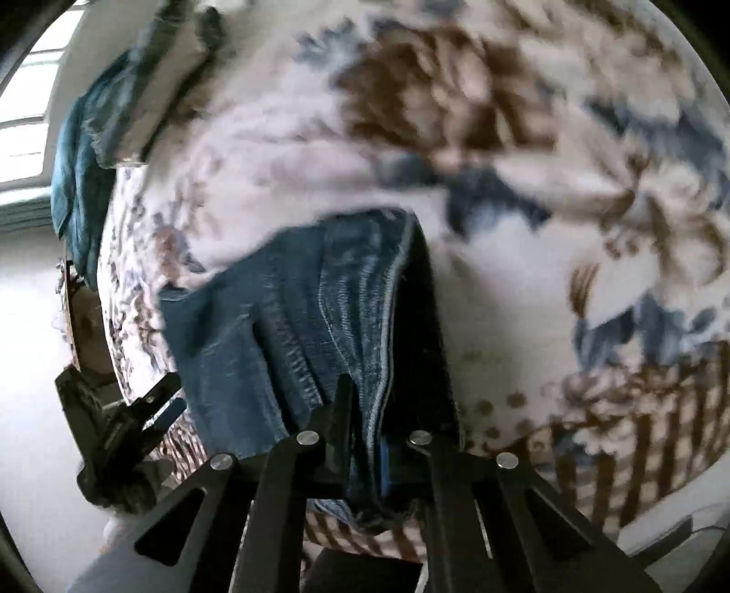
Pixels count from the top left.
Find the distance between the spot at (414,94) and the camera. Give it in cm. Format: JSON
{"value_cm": 17.4}
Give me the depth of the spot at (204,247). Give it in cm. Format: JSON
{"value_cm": 33.2}
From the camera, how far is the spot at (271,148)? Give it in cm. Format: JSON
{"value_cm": 24.8}
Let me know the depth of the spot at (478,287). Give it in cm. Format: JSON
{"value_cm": 18.3}
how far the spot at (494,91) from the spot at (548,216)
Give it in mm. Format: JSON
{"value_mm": 105}
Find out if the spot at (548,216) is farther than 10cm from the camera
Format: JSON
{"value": true}
